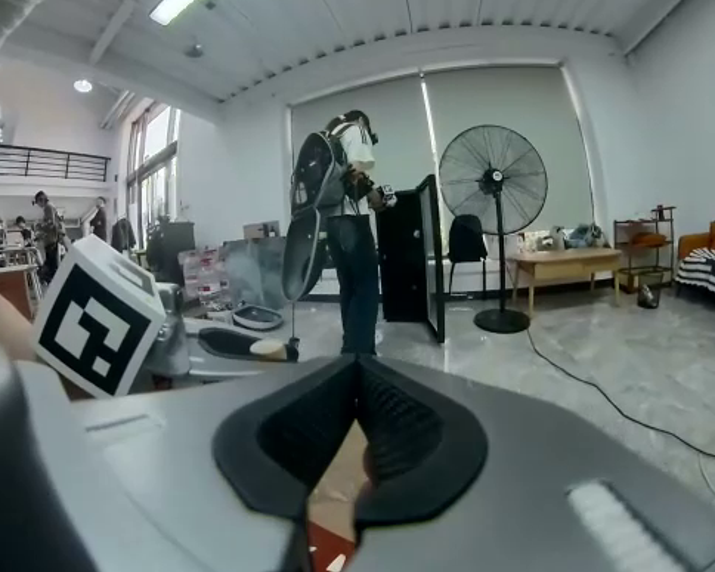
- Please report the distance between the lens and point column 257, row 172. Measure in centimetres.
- ~248.2 cm
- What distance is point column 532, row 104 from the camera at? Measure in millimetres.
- ~1526 mm
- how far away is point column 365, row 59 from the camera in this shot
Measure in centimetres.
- ~170.9 cm
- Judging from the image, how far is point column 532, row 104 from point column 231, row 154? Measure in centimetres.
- ~384.2 cm
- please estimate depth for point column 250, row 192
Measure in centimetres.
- ~258.3 cm
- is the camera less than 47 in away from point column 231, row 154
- no
